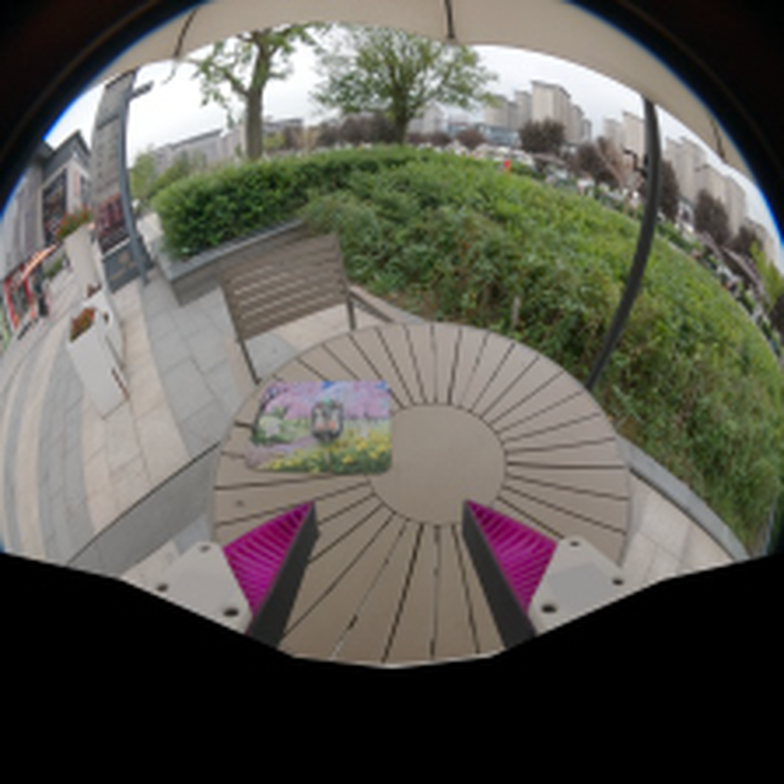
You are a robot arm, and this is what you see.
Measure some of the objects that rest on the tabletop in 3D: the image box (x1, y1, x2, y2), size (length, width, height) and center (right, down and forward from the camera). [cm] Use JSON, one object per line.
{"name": "colorful floral placemat", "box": [245, 382, 392, 476], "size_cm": [26.8, 20.1, 2.2], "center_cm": [-13.7, 5.6, 56.8]}

